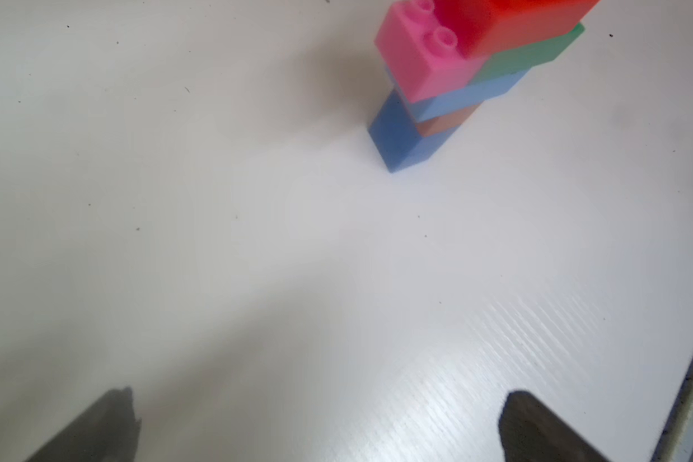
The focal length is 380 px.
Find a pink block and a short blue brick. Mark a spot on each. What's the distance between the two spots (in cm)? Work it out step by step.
Pink block: pixel (430, 69), depth ≈ 14.5 cm
Short blue brick: pixel (404, 148), depth ≈ 20.8 cm
Gap across the image ≈ 2.2 cm
Depth gap = 20.8 - 14.5 = 6.3 cm
Total distance = √(gap across the image² + depth gap²) = √(2.2² + 6.3²) = 6.7 cm
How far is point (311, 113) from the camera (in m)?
0.23
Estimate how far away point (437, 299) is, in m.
0.20
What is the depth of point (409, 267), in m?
0.20
